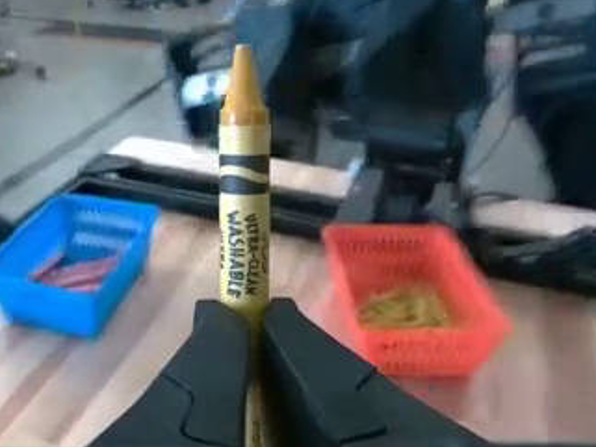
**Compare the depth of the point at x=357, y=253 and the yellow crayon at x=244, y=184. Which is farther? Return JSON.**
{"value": "point at x=357, y=253"}

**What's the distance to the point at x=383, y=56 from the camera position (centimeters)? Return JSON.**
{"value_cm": 21}

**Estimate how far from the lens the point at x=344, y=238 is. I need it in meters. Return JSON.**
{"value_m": 0.56}

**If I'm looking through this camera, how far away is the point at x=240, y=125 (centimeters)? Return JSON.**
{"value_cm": 9}

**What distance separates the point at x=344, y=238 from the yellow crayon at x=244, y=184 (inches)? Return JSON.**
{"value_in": 19}

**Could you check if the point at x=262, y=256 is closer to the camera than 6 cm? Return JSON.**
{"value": false}

